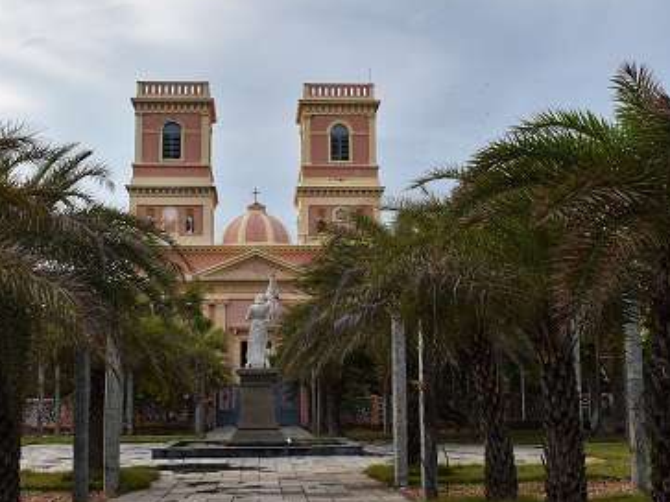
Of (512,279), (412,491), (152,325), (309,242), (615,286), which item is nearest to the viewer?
(615,286)

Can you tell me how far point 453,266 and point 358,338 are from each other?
606 centimetres

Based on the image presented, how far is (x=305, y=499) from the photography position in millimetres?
15593

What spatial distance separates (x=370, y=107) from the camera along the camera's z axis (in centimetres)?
6952

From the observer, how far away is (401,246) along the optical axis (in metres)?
13.3

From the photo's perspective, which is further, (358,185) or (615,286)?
(358,185)

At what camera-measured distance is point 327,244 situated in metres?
20.9

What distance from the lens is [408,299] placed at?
38.8 feet

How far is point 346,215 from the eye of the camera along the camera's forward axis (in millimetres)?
20866

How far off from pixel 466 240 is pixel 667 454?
12.0 feet

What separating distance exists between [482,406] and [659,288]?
6.19 metres

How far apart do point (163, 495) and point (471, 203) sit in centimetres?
930

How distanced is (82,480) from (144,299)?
3.16 m

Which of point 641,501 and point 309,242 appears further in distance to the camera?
point 309,242

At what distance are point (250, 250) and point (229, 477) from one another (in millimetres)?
44273

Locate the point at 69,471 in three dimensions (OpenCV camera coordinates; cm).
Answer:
(-531, 441, 2063)

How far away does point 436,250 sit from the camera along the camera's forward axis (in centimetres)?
1111

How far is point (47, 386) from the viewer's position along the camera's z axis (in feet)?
146

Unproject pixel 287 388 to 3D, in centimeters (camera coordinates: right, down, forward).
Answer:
(-233, 669, 5026)

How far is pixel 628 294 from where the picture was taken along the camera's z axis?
8561 mm

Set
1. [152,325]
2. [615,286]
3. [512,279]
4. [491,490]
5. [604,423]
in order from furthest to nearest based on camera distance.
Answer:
1. [604,423]
2. [152,325]
3. [491,490]
4. [512,279]
5. [615,286]

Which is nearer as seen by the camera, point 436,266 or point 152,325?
point 436,266

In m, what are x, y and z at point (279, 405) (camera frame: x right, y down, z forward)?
(-2.87, 7.99, 53.53)
